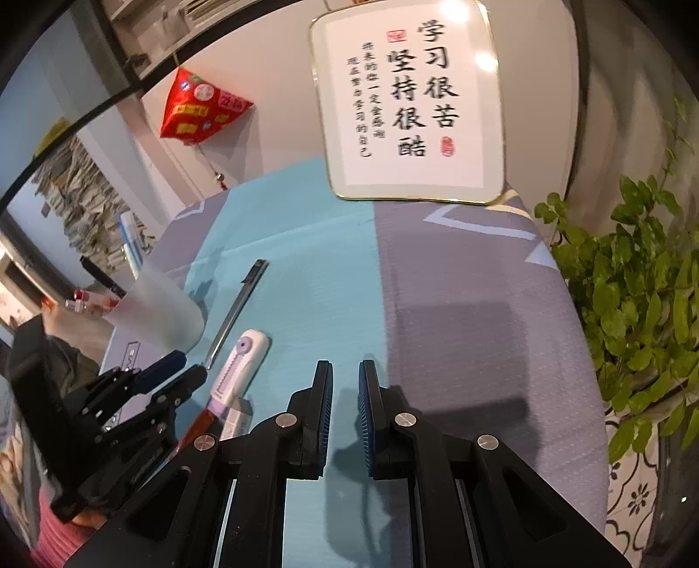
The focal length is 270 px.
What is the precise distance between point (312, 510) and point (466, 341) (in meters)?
0.153

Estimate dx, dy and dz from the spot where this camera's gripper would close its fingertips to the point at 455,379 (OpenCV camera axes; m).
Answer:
(0.069, 0.015, 0.029)

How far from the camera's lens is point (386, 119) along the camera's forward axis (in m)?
0.226

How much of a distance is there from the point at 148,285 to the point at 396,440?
22.7cm

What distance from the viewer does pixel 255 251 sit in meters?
0.294

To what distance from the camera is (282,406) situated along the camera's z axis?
0.596 ft

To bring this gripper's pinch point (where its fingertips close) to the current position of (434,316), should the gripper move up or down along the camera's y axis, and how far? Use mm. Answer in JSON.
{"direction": "up", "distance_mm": 23}

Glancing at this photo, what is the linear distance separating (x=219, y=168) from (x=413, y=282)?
0.658 metres

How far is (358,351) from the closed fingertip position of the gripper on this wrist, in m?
0.062

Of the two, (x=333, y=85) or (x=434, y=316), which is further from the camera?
(x=333, y=85)

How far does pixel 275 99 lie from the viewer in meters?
0.457

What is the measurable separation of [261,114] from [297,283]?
49.5 centimetres

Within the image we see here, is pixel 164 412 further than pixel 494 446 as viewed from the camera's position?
Yes

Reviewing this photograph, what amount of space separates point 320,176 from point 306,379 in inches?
11.11

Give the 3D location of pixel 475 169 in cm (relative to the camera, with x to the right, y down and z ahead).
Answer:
(12.3, -12.4, 21.6)

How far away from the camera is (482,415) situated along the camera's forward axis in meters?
0.139

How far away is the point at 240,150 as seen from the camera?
0.566 m

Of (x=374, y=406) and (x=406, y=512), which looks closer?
(x=374, y=406)

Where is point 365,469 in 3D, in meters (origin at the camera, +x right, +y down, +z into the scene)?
(0.011, 0.105, 0.142)

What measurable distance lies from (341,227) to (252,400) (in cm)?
18.6

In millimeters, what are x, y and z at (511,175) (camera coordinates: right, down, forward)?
(430, -322, 555)

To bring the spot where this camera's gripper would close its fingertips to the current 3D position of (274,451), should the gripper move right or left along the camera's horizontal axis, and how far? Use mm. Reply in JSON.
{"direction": "left", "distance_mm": 21}

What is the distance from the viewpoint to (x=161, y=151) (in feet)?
1.729

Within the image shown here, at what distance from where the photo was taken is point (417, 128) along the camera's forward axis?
219 mm

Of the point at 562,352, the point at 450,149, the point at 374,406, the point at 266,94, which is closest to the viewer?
the point at 374,406

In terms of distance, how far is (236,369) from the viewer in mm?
194

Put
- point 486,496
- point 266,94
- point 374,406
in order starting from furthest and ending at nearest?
1. point 266,94
2. point 374,406
3. point 486,496
